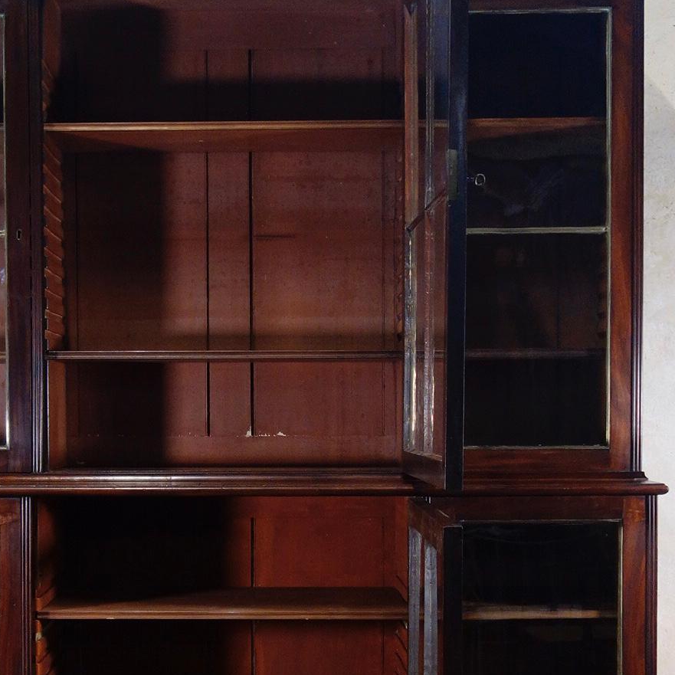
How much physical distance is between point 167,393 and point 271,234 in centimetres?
51

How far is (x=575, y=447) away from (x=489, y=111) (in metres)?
0.81

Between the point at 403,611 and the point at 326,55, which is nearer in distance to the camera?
the point at 403,611

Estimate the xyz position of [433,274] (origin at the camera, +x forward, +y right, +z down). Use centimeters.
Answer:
(236, 19, -12)

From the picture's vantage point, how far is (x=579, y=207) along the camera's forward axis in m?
2.76

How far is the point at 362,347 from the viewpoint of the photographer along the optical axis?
10.2ft

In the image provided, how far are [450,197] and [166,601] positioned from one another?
1.25m

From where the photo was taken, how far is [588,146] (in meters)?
2.77

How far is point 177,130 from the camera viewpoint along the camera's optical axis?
2.76m

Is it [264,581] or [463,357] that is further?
[264,581]

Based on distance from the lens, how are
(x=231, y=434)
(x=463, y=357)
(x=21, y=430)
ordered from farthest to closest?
(x=231, y=434)
(x=21, y=430)
(x=463, y=357)

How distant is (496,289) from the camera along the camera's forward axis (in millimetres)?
2774

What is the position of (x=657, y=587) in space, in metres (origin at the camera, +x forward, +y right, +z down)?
(2.86, 0.79, 0.62)

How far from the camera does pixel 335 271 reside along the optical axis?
122 inches

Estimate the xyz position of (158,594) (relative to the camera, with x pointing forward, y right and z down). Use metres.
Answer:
(2.91, -0.46, 0.67)

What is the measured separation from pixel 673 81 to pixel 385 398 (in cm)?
115

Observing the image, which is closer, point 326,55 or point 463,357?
point 463,357

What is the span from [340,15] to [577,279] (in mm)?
871

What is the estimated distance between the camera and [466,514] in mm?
2653

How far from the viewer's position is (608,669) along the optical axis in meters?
2.67

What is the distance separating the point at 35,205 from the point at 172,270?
1.70ft

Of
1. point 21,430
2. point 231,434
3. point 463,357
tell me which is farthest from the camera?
point 231,434

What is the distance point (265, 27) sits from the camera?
3008 mm
